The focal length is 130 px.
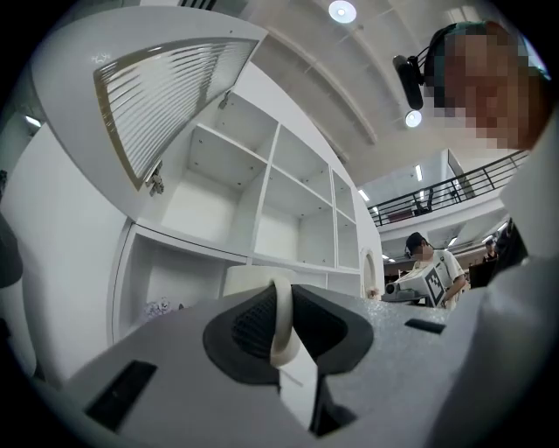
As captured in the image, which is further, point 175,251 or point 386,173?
point 386,173

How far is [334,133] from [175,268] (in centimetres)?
476.8

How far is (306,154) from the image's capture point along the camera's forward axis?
722 millimetres

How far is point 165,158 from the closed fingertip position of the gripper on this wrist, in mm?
357

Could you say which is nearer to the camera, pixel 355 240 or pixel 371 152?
pixel 355 240

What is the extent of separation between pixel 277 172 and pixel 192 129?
0.318 meters

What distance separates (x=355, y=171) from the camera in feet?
13.705

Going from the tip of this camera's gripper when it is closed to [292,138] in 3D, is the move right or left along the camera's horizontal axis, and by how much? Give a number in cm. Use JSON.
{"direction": "right", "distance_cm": 5.2}

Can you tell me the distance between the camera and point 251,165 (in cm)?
45.6

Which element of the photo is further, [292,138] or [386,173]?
[386,173]

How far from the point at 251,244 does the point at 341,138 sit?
470.8 cm

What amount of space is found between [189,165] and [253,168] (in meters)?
0.283

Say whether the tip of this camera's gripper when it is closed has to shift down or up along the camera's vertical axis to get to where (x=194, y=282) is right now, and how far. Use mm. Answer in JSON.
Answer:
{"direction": "down", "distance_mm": 164}

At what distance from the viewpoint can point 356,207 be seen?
5.292ft

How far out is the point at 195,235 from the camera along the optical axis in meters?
0.447

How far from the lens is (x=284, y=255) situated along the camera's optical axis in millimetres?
684

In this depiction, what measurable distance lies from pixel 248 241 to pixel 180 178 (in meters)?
0.382

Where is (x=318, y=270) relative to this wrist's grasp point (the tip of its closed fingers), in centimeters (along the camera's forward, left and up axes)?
(39.8, -14.4, -14.5)

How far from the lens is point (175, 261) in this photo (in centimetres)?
38.2

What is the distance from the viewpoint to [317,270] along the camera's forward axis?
510 millimetres

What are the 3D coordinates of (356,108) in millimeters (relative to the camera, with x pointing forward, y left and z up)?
(2686, -2107, 3155)

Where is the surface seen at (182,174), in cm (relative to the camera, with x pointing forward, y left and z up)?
(42.4, 38.4, 18.5)

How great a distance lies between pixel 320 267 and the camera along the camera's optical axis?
0.482 meters

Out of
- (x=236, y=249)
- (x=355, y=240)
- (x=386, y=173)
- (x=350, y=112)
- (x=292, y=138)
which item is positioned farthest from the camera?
(x=386, y=173)

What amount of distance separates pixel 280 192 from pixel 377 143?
4810 mm

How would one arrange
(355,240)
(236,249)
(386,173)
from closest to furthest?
(236,249), (355,240), (386,173)

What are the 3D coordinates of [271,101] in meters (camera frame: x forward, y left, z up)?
(1.044, 0.099, 1.215)
